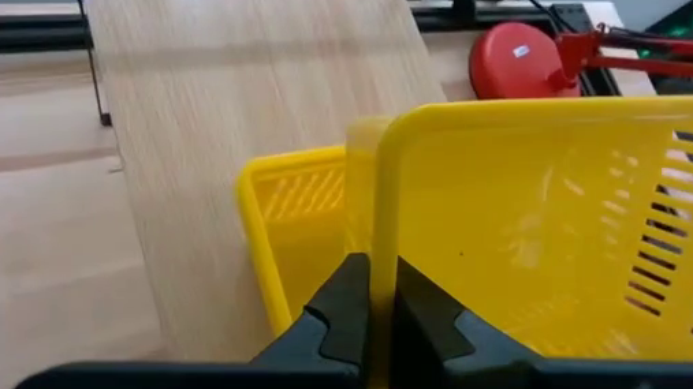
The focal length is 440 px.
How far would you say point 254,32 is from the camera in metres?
0.250

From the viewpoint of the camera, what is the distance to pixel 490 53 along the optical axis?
1.627ft

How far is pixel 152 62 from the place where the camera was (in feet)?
0.727

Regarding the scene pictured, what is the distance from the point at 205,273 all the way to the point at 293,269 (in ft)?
0.133

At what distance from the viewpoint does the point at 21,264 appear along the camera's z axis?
0.968 feet

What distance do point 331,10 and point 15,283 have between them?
27.7cm

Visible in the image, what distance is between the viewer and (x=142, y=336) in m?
0.312

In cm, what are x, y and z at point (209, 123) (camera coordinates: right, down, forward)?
(-7.0, -3.6, 22.4)

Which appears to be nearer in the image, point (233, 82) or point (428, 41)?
point (233, 82)

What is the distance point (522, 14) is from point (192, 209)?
509 millimetres

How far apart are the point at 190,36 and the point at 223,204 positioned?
0.094 m

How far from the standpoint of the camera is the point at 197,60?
0.760 ft

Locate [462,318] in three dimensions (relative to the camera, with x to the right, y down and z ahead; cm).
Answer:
(1.9, 2.0, 7.1)

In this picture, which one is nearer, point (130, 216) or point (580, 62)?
point (130, 216)

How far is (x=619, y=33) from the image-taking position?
45.6cm

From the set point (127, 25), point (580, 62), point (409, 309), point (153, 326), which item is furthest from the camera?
point (580, 62)

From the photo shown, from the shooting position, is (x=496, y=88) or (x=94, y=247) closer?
(x=94, y=247)

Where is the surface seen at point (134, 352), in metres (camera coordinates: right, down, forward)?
(-0.150, 0.112, 0.307)

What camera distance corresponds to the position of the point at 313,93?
0.253 metres

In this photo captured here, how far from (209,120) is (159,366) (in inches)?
8.07

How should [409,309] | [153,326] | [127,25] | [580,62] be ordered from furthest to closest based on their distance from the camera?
[580,62]
[153,326]
[127,25]
[409,309]

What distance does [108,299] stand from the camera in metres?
0.310

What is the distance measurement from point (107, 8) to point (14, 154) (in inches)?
6.56
